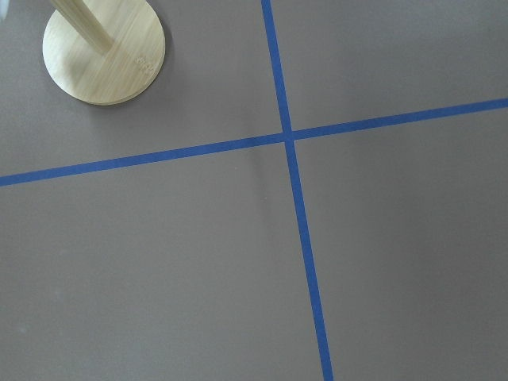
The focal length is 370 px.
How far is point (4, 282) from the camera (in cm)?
38.1
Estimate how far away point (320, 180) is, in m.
0.389
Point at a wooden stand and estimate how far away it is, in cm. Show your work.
Pixel: (105, 45)
Opposite edges: (43, 52), (164, 52)
Apparent size = 164 - 43 = 121 px
Physical size ≈ 12.6 cm
Distance = focal length × physical size / apparent size = 370 × 12.6 / 121 = 38.5 cm
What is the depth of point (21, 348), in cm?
37.8
